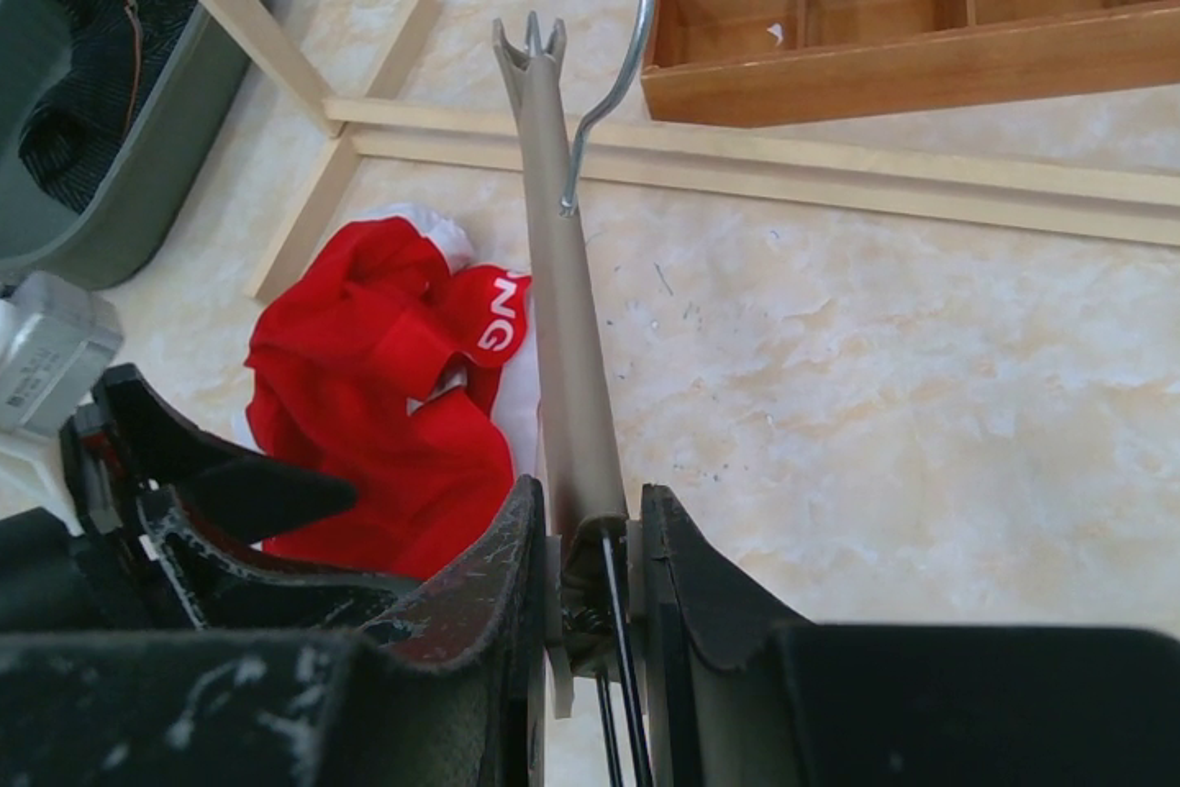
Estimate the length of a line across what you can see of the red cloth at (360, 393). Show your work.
Physical span ~ 13.8 cm
Endpoints: (255, 383), (490, 406)
Span in the image = sqrt((490 - 255)**2 + (406 - 383)**2) = 236 px
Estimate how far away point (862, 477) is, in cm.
33.1
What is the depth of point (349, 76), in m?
0.544
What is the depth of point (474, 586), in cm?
9.0
